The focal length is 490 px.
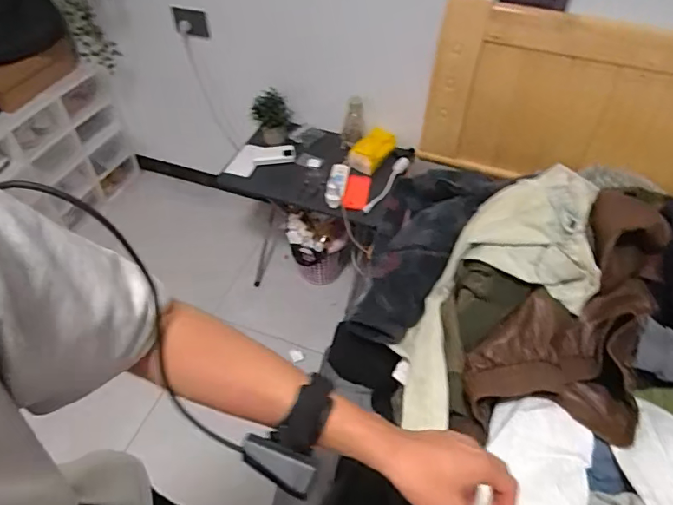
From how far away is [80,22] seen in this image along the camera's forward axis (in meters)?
1.704

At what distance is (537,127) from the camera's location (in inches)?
53.38

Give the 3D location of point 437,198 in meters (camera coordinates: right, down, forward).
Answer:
(0.273, -0.147, 1.303)

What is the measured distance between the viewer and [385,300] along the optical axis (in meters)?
1.093

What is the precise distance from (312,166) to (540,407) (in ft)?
3.623

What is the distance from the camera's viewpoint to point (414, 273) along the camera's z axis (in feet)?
3.671

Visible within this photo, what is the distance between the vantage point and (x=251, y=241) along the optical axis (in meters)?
2.050

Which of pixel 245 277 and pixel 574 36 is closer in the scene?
pixel 574 36

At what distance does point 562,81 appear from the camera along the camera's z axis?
1256 millimetres

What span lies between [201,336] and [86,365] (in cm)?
9.7

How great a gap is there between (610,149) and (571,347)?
0.717 metres

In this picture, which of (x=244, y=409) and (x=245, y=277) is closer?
(x=244, y=409)

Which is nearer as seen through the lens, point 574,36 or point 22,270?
point 22,270

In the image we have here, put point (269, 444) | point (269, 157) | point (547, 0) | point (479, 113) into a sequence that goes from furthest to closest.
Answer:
1. point (269, 157)
2. point (479, 113)
3. point (547, 0)
4. point (269, 444)

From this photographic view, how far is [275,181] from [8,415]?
136.7cm

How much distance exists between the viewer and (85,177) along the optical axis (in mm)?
2238

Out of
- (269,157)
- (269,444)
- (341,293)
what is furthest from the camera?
(341,293)

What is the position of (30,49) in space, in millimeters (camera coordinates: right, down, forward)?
(-1093, -730, 1753)

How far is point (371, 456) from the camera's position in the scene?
437mm

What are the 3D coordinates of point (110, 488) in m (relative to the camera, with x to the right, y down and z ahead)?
(-0.237, 0.247, 0.531)

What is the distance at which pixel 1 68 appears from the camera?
172.9cm

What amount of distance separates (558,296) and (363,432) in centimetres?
62.8

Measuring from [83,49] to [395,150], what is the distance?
1.200 metres
